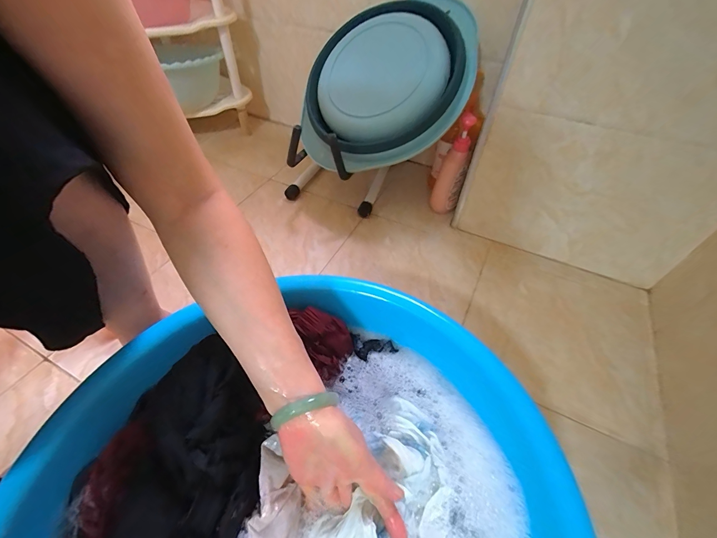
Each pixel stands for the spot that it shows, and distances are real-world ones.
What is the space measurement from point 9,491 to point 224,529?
0.188m

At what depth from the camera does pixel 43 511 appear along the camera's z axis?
29.2 centimetres

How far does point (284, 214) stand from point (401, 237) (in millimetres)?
294

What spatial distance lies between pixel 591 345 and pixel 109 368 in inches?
28.53

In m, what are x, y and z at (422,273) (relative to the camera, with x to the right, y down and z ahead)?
(0.133, 0.009, 0.673)

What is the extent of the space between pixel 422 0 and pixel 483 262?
55.5 cm

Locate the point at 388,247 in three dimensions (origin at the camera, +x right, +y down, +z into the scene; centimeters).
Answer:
(6.9, -5.0, 73.4)

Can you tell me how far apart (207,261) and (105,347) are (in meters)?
0.416

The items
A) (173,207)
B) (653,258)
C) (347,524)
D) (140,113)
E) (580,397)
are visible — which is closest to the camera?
(140,113)

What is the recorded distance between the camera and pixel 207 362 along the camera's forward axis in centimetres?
31.9

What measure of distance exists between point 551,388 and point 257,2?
44.20 inches

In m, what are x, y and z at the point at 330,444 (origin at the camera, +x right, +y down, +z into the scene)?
(-0.025, 0.156, 0.289)

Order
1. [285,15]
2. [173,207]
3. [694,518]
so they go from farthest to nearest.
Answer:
[285,15], [694,518], [173,207]

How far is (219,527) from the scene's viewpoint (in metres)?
0.296

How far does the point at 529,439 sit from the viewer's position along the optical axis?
0.330 metres

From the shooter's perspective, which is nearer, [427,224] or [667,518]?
[667,518]

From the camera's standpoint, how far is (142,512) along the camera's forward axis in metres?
0.278

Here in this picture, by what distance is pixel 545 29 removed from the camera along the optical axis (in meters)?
0.458

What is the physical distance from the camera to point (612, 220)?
60.6cm

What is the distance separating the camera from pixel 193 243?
283 millimetres

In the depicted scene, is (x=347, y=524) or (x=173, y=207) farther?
(x=347, y=524)

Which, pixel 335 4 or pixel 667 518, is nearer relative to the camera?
pixel 667 518

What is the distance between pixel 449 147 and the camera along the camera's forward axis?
750 millimetres
